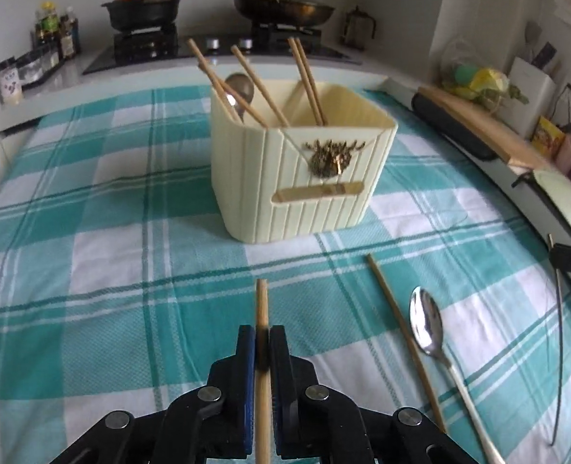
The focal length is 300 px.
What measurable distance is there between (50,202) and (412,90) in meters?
0.80

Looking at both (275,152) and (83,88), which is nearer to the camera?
(275,152)

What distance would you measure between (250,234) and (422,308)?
17.7cm

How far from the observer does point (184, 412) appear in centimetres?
5.7

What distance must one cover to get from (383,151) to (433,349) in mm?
190

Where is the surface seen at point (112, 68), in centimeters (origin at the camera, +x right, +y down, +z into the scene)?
(-39.9, -40.8, 55.4)

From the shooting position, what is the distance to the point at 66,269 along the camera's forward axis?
237 mm

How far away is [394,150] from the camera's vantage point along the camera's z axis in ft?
1.66

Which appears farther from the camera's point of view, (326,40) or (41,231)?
(326,40)

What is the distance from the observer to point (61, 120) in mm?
459

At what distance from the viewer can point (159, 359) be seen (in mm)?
200

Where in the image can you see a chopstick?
[262, 422]

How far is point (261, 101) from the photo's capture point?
12.26 inches

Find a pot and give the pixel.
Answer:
(143, 6)

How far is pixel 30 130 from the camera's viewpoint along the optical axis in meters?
0.48

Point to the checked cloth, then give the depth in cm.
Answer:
[92, 277], 23.9 cm

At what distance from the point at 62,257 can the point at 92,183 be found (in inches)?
5.08

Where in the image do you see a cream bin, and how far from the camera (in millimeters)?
(300, 171), 248 millimeters

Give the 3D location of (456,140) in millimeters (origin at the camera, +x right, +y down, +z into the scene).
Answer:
(378, -208, 561)

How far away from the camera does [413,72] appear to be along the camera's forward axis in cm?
88.8

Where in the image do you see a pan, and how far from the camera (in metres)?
(283, 8), 0.669 metres

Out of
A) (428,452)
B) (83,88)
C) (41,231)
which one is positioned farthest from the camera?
(83,88)

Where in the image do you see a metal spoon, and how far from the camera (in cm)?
(431, 325), 24.0 cm
